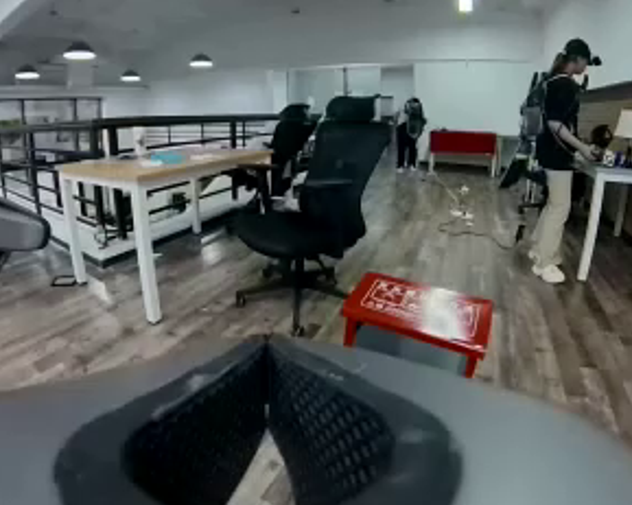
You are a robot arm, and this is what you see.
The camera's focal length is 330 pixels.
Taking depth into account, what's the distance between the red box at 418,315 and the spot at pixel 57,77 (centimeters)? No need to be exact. Straight line: 711 centimeters.
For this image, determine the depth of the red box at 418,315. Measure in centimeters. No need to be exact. The camera is 84 centimeters from the red box at 418,315.
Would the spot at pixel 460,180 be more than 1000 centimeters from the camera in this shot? no
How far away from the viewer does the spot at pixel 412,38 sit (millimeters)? That's 5405 millimeters.
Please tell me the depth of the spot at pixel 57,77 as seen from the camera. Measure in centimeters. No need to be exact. Somewhere near 451 centimeters.
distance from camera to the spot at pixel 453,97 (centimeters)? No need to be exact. The camera is 563 centimeters from the spot at pixel 453,97.
